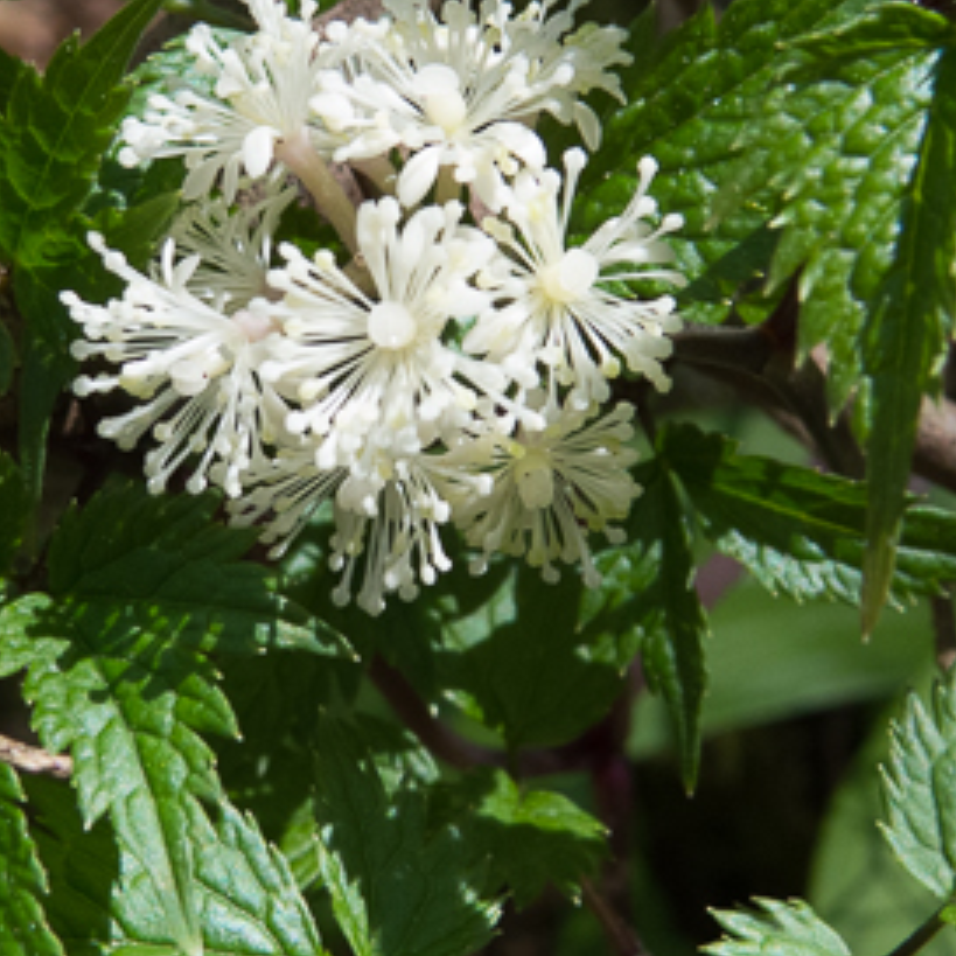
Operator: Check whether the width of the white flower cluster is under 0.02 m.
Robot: No
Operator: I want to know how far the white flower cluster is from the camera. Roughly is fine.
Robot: Roughly 0.18 m from the viewpoint.
